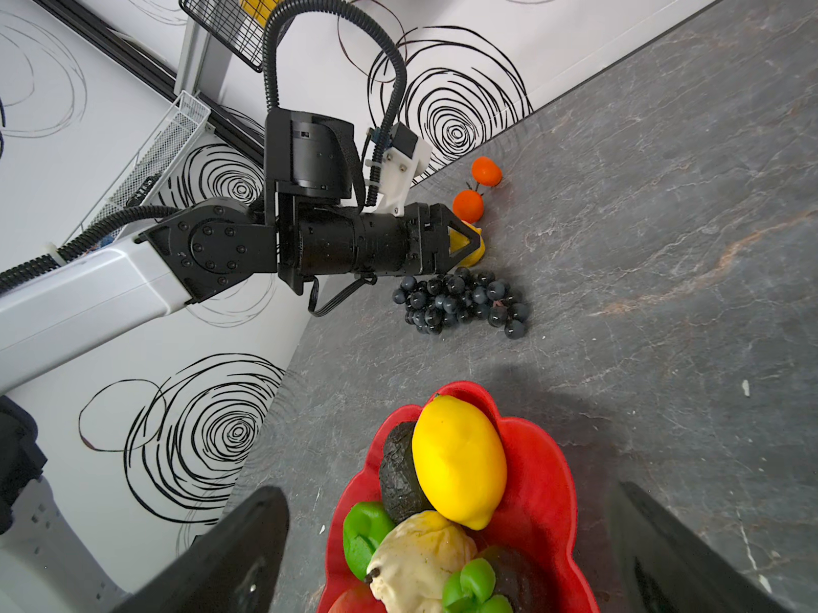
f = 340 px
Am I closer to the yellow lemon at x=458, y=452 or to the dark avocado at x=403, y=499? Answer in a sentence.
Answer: The yellow lemon is the closer one.
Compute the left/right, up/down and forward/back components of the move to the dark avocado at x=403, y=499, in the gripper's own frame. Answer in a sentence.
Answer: Go 0.036 m to the left, 0.164 m down and 0.117 m forward.
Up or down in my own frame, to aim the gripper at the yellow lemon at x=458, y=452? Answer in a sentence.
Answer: For pointing at the yellow lemon at x=458, y=452, the required vertical shift in the gripper's frame is down.
